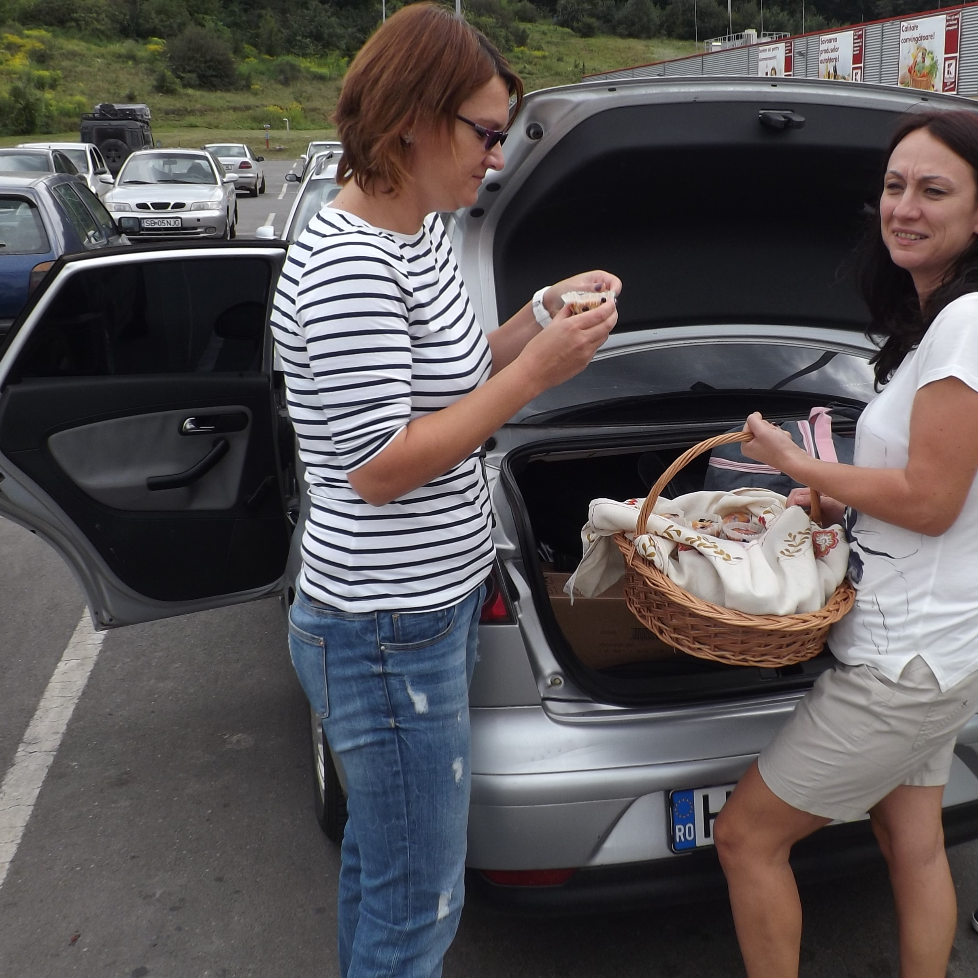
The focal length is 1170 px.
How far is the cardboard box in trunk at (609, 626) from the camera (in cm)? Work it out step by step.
Endpoints: (544, 573), (674, 655)
Physical span ≈ 32.6 cm
Span in pixels = √((674 − 544)² + (655 − 573)²) = 154 px
Distance from the camera = focal length × physical span / span in pixels = 1170 × 32.6 / 154 = 247.7 cm
